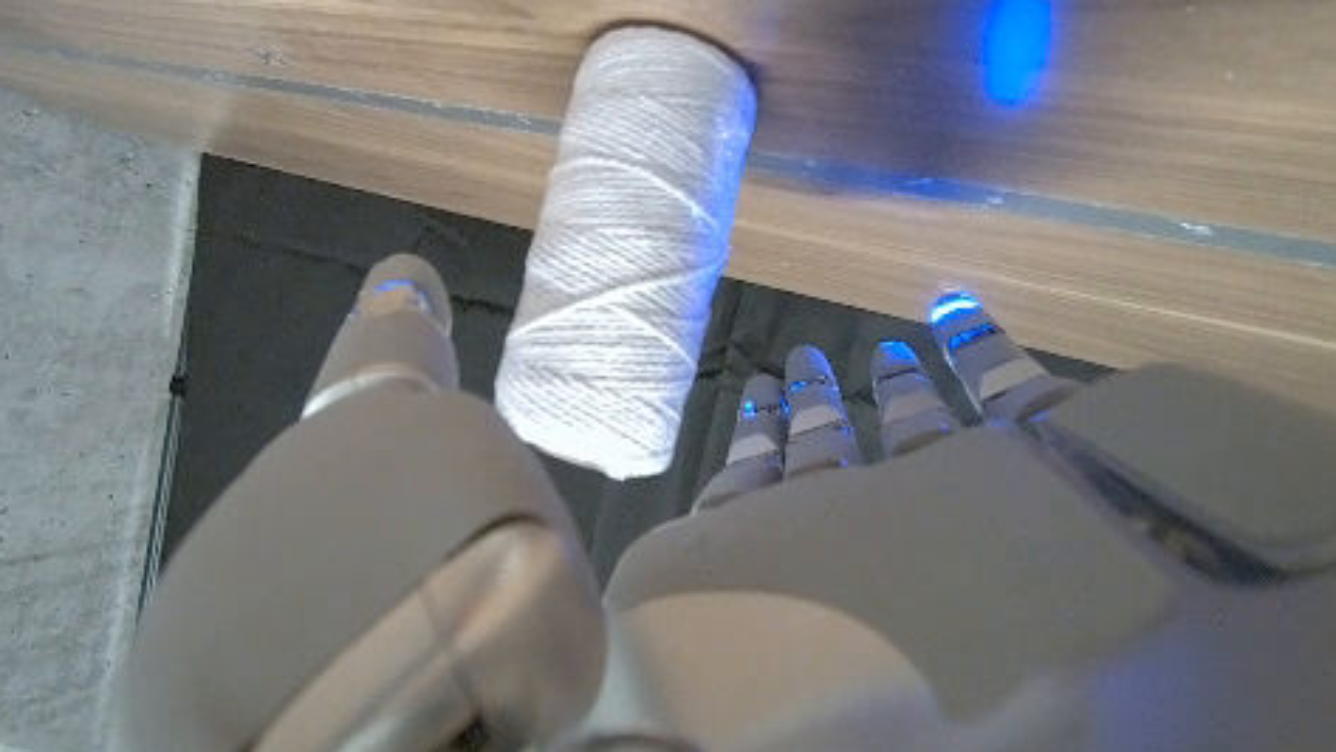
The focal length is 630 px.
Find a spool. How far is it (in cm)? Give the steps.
Location: (622, 244)
Endpoints: (538, 226), (721, 275)
Size in the image = sqrt((721 - 538)^2 + (275 - 226)^2) = 189 px
Actual size ≈ 4.7 cm
Distance from the camera = focal length * actual size / size in the image = 630 * 4.7 / 189 = 15.7 cm
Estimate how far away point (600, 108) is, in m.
0.151
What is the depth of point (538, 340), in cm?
14.8
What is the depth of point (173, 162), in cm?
84.9
